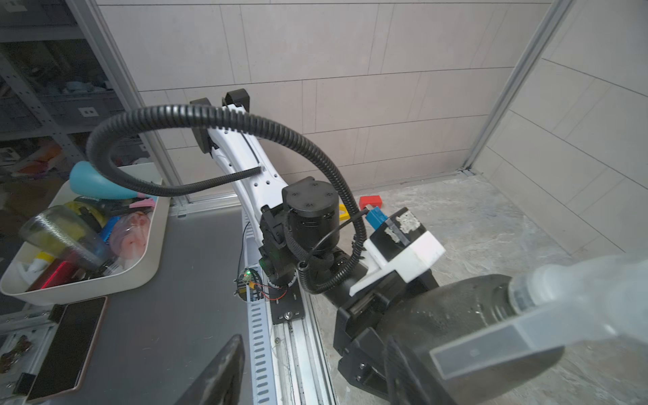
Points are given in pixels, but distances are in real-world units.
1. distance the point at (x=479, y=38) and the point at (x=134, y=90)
0.823 m
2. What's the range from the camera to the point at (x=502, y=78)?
0.666 m
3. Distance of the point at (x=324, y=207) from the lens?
0.224 m
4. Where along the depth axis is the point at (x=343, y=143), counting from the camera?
0.705 m
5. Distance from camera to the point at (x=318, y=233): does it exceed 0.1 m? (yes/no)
yes
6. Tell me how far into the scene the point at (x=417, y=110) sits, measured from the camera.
0.684 m
